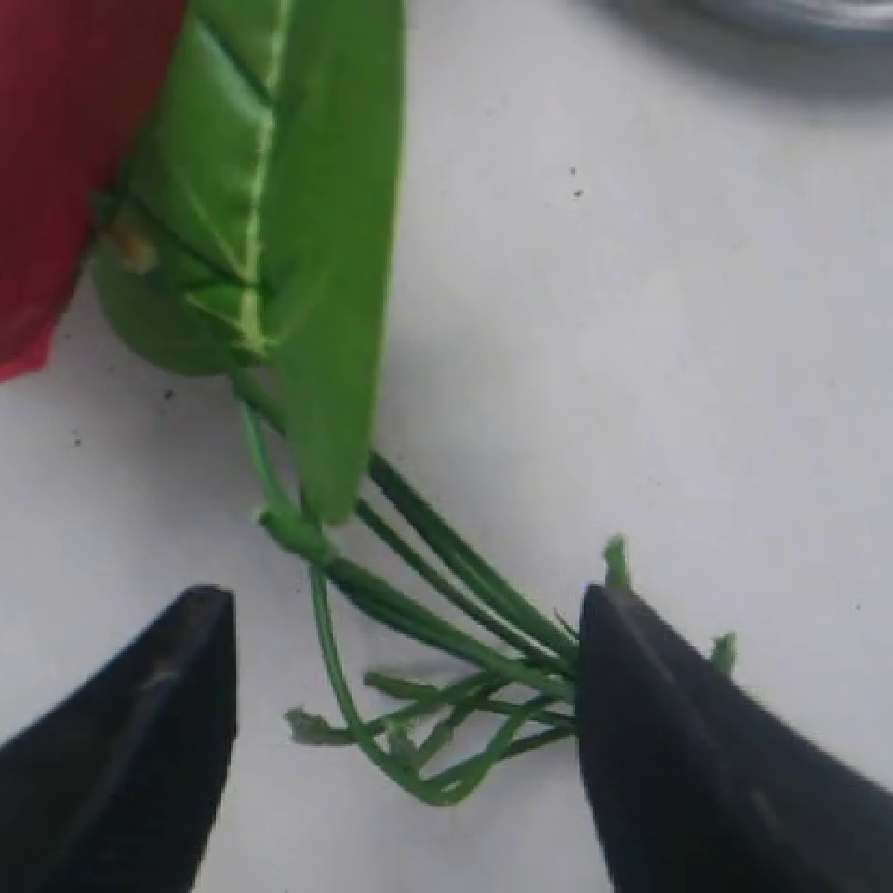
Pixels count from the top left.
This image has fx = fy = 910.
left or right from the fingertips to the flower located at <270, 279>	Left.
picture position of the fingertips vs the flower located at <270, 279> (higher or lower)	Lower.
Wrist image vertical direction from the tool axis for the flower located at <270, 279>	Up.
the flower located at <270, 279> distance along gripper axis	0.011 m.
